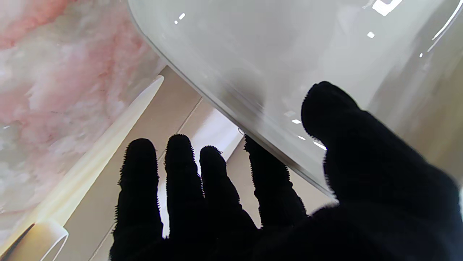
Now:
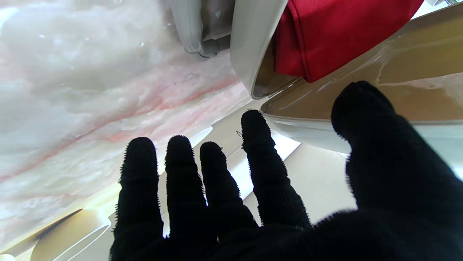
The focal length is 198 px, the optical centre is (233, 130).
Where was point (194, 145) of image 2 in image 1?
[144, 108]
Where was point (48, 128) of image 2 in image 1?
out of view
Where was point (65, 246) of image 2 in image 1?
out of view
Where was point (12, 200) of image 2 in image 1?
out of view
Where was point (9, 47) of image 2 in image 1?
out of view
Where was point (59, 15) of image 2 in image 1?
out of view
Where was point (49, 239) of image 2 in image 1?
out of view
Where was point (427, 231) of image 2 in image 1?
on the gripper
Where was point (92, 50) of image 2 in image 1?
out of view
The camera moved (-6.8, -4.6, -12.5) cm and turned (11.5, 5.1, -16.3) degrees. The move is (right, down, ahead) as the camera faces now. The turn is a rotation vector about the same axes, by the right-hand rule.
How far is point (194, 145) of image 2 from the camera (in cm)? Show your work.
In image 1: (144, 108)
Lens distortion: small
With the camera's turn undone = (144, 108) rotated by (-11.5, -5.1, 16.3) degrees = (128, 120)
Disparity in x = 128 − 194 = -66 px
Pixels from centre = 128 − 233 = -105 px
Depth = (focal length × move right − pixels from centre × move ahead) ÷ disparity = (198 × (-6.8) − (-105) × (-12.5)) ÷ (-66) = (-1346.4 − 1312.5) ÷ (-66) = -2658.9 ÷ (-66) = 40.3 cm
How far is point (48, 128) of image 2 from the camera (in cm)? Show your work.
In image 1: out of view, so can't triangulate
Depth by eye ≈ 16.6 cm
